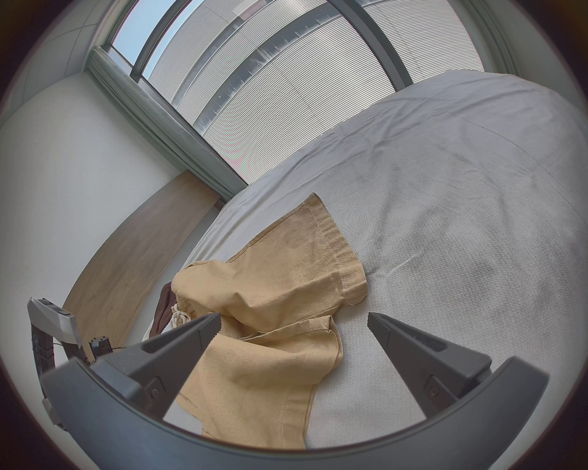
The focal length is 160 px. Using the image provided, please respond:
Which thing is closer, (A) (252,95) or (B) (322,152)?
(B) (322,152)

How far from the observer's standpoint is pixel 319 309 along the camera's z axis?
138mm

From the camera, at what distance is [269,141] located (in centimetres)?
104.7

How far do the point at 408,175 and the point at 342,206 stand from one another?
4.42 inches

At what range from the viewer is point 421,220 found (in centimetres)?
13.7

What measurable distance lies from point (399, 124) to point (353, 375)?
50.3 cm

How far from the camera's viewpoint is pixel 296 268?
211mm

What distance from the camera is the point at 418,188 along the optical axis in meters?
0.163

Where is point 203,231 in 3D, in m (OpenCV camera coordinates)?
(-0.679, -0.029, 1.111)

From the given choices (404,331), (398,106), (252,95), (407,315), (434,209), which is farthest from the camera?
(252,95)

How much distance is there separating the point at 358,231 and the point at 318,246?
0.057m

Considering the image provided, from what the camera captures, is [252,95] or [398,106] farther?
[252,95]

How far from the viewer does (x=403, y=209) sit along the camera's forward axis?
0.532 feet

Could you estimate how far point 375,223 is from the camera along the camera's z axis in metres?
0.179

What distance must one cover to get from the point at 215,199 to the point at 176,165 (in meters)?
0.480

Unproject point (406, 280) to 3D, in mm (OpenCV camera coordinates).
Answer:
(97, 39, 115)

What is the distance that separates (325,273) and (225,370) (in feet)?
0.456

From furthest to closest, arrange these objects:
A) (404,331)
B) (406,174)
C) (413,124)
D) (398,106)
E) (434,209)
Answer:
(398,106)
(413,124)
(406,174)
(434,209)
(404,331)

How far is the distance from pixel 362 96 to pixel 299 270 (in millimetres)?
1160

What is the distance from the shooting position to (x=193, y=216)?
1.072m

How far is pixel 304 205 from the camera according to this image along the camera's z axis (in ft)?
1.006

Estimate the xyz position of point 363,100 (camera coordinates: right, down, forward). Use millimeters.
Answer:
(446, -858, 771)

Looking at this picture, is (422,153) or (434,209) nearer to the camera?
(434,209)
